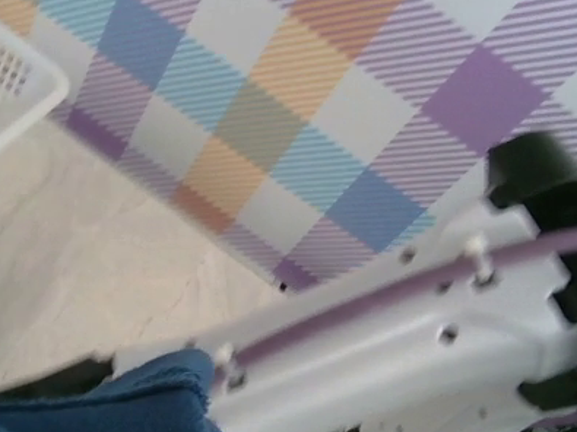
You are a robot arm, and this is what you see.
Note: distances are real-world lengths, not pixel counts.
the spot at (576, 305) to the spot at (352, 422) dist = 9 centimetres
the spot at (276, 56) to the spot at (28, 361) dist = 41 centimetres
the spot at (303, 314) to the spot at (491, 85) dist = 47 centimetres
